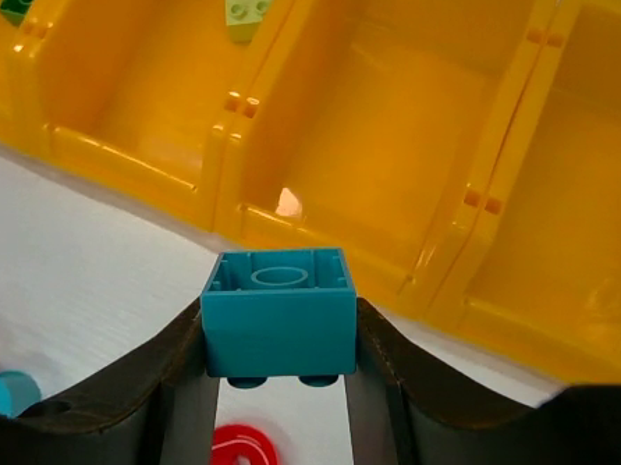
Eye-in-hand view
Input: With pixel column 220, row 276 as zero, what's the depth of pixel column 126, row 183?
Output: 6.6 inches.
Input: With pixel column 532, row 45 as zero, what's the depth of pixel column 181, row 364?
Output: -6.7 inches.
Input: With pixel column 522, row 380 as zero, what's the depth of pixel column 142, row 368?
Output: -8.4 inches.
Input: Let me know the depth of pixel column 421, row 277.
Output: 10.6 inches.
